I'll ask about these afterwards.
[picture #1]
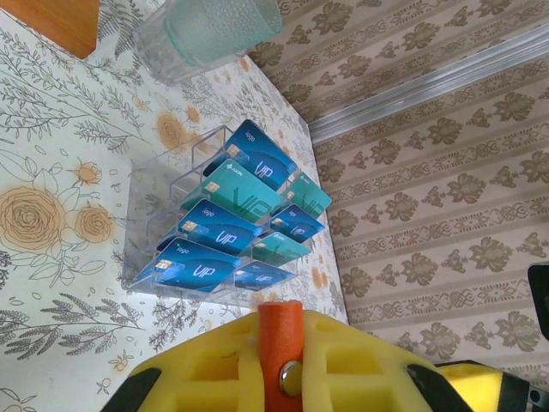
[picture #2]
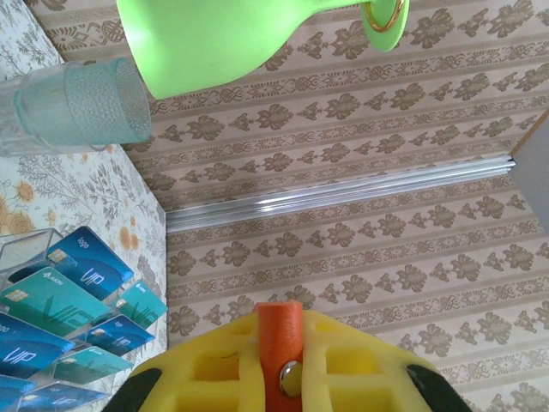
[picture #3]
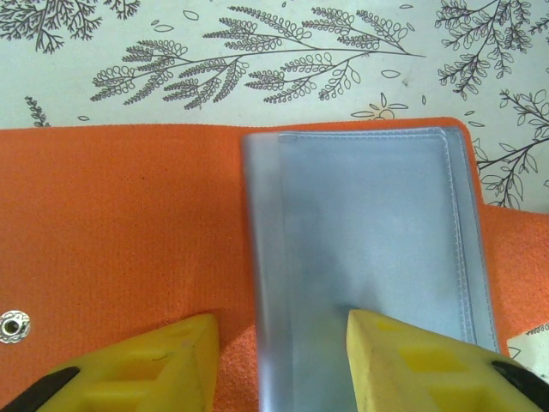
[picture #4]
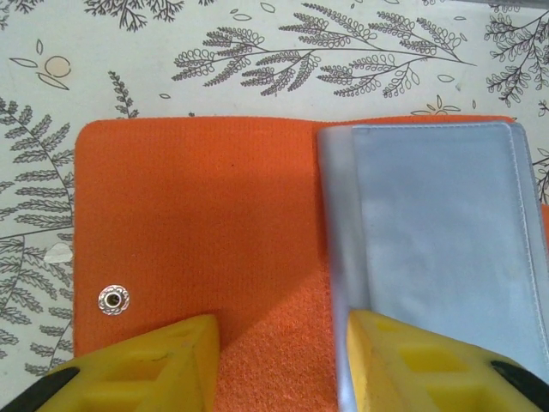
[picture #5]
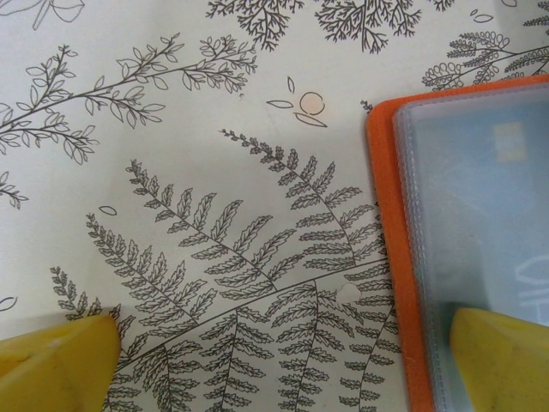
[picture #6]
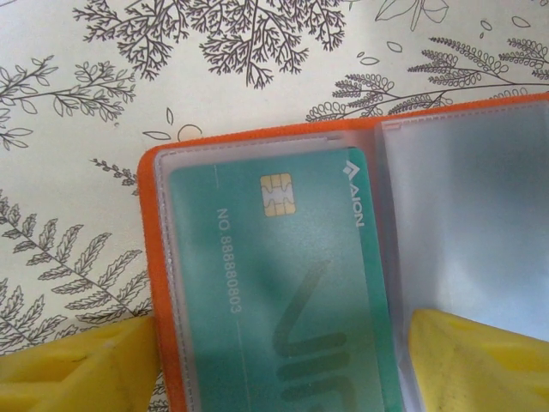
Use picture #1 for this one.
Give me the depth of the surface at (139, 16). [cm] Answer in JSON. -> {"value_cm": 35.4}
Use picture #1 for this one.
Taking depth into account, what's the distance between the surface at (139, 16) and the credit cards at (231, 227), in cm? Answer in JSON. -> {"value_cm": 25.7}
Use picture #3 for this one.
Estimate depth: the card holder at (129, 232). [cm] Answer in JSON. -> {"value_cm": 9.5}
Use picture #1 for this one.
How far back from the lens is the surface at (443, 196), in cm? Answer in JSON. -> {"value_cm": 70.6}
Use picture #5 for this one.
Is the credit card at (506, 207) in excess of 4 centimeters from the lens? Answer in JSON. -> {"value": true}
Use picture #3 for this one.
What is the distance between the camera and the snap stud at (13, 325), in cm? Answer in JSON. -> {"value_cm": 9.1}
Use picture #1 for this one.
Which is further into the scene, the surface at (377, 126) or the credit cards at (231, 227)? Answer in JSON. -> {"value": "surface at (377, 126)"}
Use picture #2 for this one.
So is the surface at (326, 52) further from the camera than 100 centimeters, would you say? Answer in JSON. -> {"value": false}
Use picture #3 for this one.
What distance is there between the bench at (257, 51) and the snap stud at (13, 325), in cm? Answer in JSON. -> {"value_cm": 10.9}
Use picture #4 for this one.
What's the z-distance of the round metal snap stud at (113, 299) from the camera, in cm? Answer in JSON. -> {"value_cm": 9.3}
